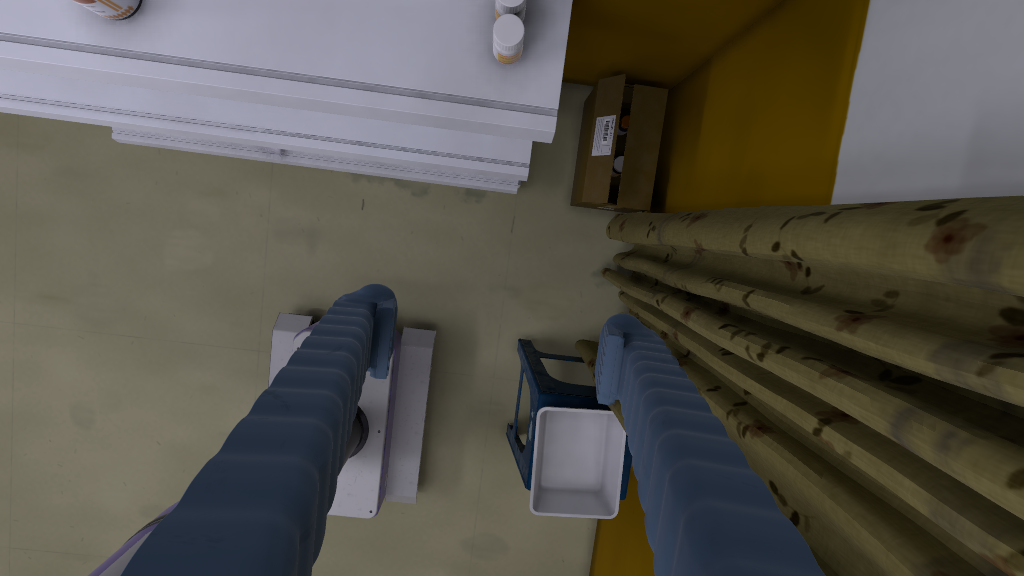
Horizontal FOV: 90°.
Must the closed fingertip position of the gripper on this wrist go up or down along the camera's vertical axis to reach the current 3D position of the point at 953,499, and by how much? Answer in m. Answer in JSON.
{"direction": "down", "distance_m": 0.154}

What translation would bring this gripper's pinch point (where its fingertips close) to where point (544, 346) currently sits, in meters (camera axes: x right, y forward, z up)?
(0.120, 1.480, -0.170)

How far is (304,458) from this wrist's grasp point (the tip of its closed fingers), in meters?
0.195

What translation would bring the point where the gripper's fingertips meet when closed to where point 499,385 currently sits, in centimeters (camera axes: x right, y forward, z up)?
(-3.5, 149.1, -30.6)

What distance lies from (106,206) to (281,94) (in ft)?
5.152

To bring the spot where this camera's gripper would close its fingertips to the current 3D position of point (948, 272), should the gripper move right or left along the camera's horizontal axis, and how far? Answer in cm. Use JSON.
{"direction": "right", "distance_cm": 37.0}

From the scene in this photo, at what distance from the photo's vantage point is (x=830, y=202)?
2.522 ft

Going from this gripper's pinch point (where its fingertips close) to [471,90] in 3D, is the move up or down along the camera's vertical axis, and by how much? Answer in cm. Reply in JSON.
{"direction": "up", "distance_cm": 23.9}

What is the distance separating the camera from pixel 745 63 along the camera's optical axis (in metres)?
1.111

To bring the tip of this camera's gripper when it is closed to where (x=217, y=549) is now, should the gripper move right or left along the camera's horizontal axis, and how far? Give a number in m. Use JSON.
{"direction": "left", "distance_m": 0.035}

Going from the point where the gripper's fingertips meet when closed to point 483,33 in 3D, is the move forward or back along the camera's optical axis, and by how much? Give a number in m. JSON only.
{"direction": "forward", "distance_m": 0.239}

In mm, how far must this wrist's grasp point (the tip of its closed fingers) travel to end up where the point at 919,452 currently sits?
385

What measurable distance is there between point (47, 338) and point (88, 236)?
37.6 cm

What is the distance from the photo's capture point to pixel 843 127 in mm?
760

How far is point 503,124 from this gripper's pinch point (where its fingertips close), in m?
0.324

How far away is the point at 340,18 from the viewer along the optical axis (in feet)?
1.754

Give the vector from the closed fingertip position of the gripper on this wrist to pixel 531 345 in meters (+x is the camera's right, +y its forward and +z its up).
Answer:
(0.073, 1.416, -0.160)

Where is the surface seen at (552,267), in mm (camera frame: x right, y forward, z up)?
(137, 1750, 69)

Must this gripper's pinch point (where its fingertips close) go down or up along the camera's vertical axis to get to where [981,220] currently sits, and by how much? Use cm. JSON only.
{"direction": "up", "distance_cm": 8.5}

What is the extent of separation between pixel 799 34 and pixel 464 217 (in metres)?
1.069
